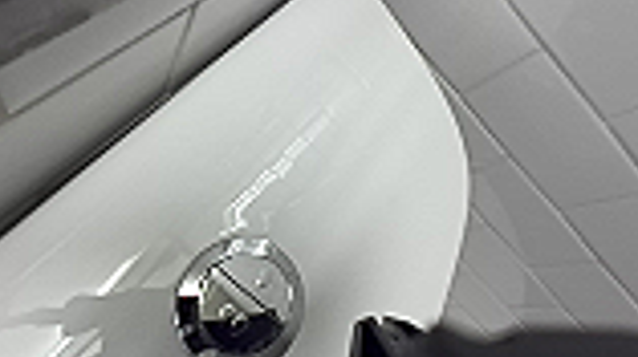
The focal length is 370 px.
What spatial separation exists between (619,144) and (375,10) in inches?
8.73

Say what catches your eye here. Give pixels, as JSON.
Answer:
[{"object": "round chrome flush button", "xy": [237, 302]}]

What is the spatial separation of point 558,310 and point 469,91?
0.32 m

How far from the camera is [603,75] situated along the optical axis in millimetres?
271

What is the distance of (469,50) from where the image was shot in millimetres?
315

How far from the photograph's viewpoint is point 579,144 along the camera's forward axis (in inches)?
12.27

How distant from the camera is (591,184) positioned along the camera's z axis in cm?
32.8

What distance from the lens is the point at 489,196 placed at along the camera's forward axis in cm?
39.8

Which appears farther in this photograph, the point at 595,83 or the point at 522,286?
the point at 522,286

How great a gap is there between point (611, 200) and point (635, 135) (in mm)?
71

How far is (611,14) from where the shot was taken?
0.809ft

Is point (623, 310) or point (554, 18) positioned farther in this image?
point (623, 310)

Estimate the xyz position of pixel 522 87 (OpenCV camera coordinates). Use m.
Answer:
(0.170, -0.076, 0.309)

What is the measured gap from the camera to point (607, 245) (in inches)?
14.09

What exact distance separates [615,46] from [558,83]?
42 mm

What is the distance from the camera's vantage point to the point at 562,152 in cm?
32.4

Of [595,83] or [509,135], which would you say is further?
[509,135]

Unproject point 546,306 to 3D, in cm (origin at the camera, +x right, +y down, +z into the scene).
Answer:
(29.1, 16.4, 46.5)
